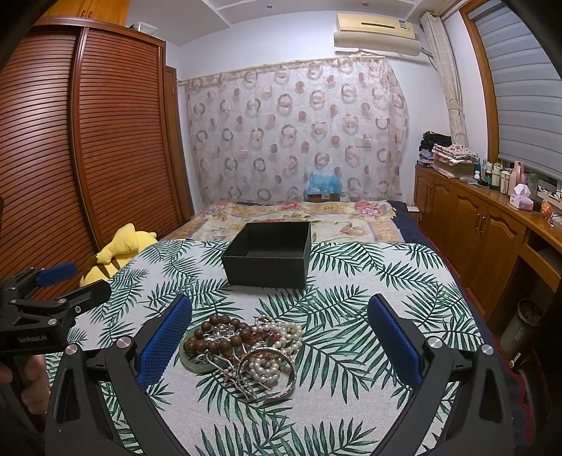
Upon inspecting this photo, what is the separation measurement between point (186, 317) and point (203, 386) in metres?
0.150

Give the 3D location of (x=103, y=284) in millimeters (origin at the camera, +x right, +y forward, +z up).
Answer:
(-143, 130, -39)

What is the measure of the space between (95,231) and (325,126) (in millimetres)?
2041

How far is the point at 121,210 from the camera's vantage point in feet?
3.000

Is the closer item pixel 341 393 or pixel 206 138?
pixel 341 393

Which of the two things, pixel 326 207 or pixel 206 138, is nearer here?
pixel 326 207

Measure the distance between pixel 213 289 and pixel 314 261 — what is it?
18.5cm

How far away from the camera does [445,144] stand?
1.420m

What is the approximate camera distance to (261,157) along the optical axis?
6.964 ft

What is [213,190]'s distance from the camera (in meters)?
2.374

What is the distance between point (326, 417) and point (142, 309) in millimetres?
320

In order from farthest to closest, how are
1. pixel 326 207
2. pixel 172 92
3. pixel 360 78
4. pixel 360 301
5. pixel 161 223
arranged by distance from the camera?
1. pixel 172 92
2. pixel 360 78
3. pixel 326 207
4. pixel 161 223
5. pixel 360 301

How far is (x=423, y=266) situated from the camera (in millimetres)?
324

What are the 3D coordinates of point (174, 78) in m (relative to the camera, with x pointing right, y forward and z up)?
(-1.210, 1.769, 1.822)

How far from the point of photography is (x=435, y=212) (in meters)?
1.519

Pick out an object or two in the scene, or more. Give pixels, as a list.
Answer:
- green jade bangle (197, 363)
- bin (523, 323)
- silver bangle (281, 372)
- floral bedspread (299, 218)
- brown wooden bead bracelet (221, 333)

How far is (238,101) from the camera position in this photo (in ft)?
6.214

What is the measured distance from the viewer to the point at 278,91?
5.896 ft
